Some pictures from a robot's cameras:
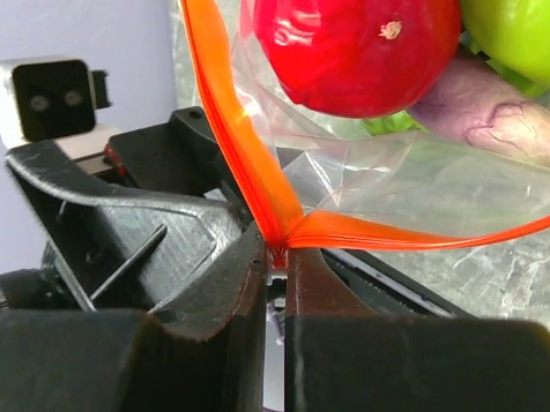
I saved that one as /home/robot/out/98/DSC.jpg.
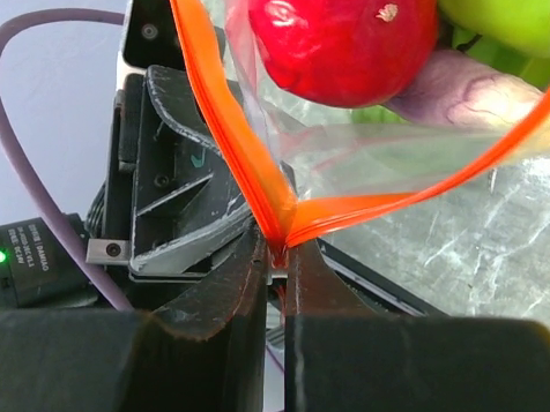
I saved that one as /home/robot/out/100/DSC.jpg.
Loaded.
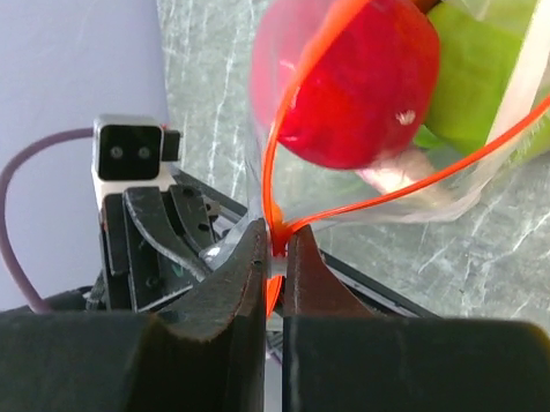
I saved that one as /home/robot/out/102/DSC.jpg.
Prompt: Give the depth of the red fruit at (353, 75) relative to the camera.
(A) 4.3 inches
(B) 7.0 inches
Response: B

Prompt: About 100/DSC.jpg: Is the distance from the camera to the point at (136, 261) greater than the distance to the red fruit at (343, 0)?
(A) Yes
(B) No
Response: A

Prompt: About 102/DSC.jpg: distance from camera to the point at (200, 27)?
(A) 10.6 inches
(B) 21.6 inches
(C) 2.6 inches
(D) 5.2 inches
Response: B

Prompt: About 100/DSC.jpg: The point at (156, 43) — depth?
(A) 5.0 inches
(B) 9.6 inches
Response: B

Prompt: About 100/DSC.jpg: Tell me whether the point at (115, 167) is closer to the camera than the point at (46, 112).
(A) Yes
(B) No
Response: A

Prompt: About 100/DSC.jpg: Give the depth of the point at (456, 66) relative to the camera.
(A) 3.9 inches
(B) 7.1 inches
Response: B

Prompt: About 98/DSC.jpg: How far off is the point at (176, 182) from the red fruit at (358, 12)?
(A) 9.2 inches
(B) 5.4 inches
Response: B

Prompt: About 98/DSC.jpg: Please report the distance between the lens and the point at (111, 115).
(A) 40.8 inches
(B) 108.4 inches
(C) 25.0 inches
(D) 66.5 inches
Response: C

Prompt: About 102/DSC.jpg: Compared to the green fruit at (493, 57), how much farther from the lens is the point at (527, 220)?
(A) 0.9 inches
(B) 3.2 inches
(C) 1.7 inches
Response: B

